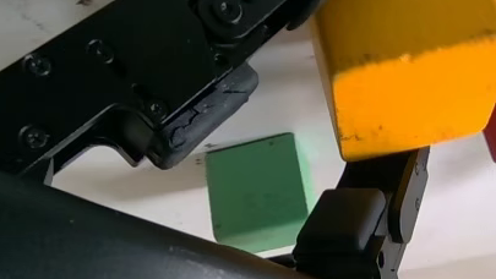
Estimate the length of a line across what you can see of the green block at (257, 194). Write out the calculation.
Real span ≈ 5.1 cm
Opposite edges: (209, 201), (308, 187)
Span in pixels = √((308 − 209)² + (201 − 187)²) = 100 px
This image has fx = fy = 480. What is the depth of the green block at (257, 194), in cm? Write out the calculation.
Depth = focal length × real span / span in pixels = 480 × 5.1 / 100 = 24.5 cm
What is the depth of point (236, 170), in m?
0.247
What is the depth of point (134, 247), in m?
0.061
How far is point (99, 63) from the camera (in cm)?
7.8
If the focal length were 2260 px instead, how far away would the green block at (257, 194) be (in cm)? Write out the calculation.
Depth = focal length × real span / span in pixels = 2260 × 5.1 / 100 = 115.3 cm
